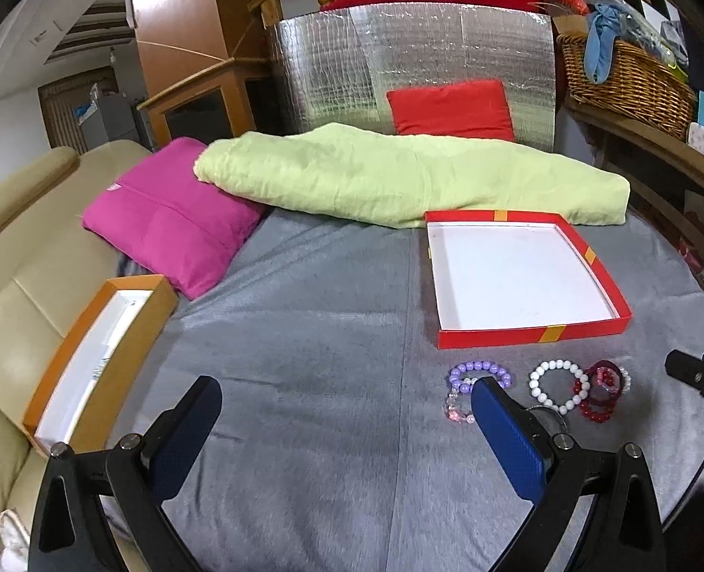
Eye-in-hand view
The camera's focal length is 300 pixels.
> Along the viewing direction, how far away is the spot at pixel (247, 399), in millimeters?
roughly 292 mm
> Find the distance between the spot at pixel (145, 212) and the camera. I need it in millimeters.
roughly 452 mm
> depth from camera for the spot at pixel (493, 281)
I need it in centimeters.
roughly 37 cm
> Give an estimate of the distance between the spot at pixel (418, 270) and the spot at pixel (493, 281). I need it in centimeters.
roughly 11 cm
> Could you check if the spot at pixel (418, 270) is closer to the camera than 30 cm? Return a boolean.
false
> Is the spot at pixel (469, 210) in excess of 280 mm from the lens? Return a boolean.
true
